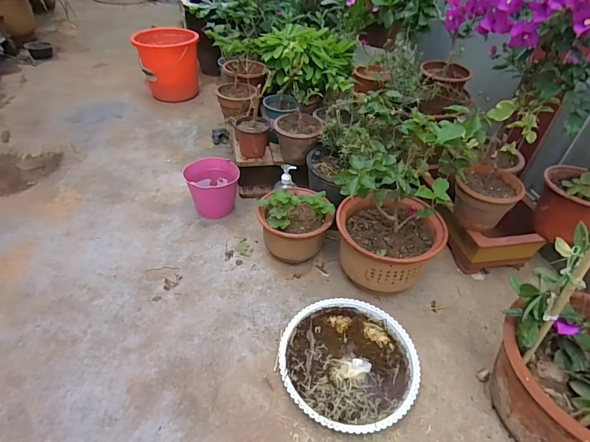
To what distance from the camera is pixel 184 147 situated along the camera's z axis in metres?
1.602

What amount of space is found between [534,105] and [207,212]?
0.977 meters

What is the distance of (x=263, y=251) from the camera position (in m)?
1.150

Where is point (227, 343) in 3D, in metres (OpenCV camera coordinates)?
(-0.169, 0.307, 0.908)

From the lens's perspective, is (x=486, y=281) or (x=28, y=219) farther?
(x=28, y=219)

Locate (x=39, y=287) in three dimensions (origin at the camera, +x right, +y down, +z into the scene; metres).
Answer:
(-0.712, 0.186, 1.009)

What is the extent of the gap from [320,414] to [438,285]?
21.11 inches

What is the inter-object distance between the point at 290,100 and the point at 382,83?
0.343m

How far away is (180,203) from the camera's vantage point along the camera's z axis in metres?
1.318

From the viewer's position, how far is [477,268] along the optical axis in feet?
3.598

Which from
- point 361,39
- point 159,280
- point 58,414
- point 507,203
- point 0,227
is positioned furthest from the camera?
point 361,39

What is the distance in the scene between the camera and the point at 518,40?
27.53 inches

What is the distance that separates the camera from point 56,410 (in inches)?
30.94

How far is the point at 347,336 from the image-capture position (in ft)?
3.028

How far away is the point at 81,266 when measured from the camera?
107.5 cm

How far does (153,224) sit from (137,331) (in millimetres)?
417

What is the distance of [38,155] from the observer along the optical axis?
156.5 centimetres

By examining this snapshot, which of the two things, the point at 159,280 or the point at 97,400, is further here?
the point at 159,280

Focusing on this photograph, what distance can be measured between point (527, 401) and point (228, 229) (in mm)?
913

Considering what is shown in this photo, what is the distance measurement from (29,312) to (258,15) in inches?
58.15

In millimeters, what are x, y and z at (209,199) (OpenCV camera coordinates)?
(-289, -73, 1219)

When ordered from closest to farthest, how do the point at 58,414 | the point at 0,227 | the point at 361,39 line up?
1. the point at 58,414
2. the point at 0,227
3. the point at 361,39

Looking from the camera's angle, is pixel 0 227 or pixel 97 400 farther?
pixel 0 227
